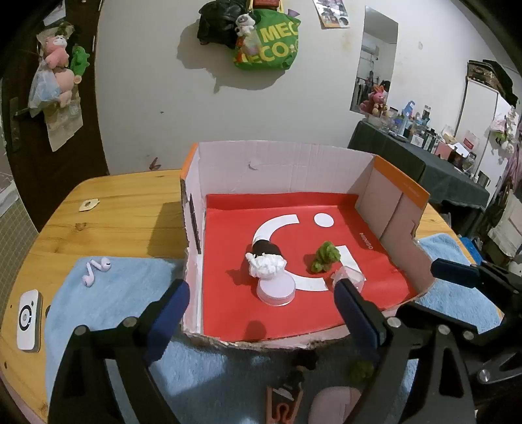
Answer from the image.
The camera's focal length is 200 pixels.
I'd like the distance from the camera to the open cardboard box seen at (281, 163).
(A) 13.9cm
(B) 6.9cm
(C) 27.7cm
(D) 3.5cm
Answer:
C
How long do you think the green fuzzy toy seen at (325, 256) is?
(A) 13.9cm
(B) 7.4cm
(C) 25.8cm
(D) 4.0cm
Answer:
D
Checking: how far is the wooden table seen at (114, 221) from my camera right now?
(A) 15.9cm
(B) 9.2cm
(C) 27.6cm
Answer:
C
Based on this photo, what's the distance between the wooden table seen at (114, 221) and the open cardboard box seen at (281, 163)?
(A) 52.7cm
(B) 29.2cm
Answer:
B
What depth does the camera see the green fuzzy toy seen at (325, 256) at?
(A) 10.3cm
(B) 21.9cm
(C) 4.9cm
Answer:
B
